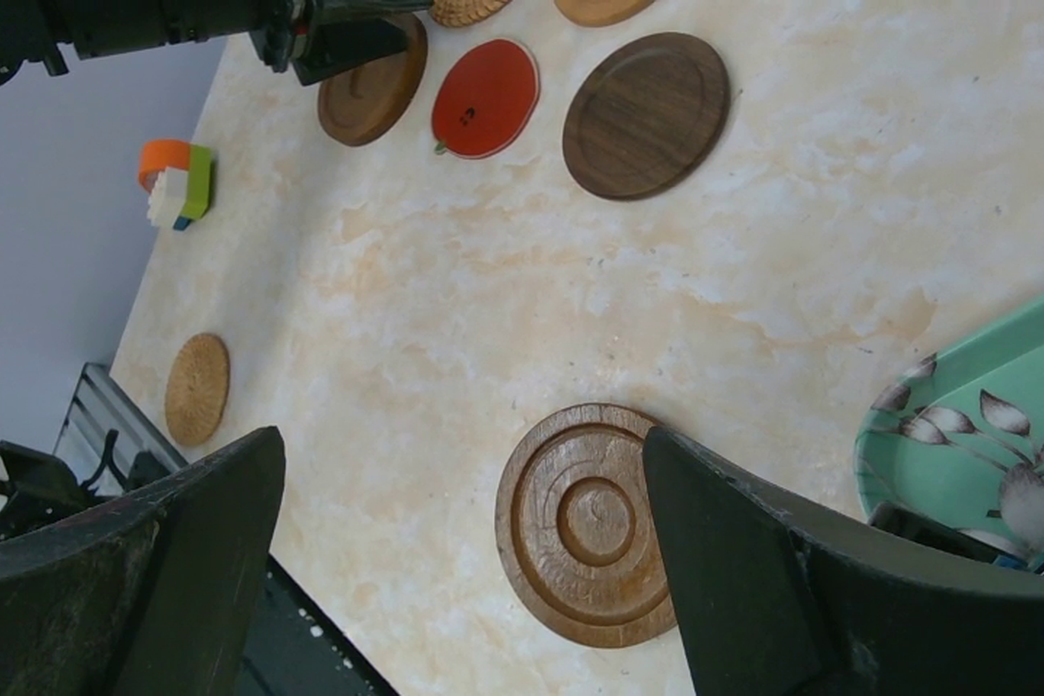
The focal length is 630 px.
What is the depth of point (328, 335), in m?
0.455
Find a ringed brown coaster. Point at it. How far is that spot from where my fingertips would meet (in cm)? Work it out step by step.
Where the fingertips would meet: at (463, 439), depth ~ 14.9 cm
Ringed brown coaster: at (576, 529), depth ~ 30.0 cm
Forward = object depth - fingertip depth = 30.0 - 14.9 = 15.1 cm
Right of the fingertips ~ 5.0 cm
Down from the fingertips ~ 6.4 cm
Total distance = sqrt(forward**2 + right**2 + down**2) = sqrt(15.1**2 + 5.0**2 + 6.4**2) = 17.1 cm
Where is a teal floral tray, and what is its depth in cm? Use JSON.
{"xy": [978, 434], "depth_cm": 21.4}
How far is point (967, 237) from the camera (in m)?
0.230
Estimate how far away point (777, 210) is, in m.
0.275
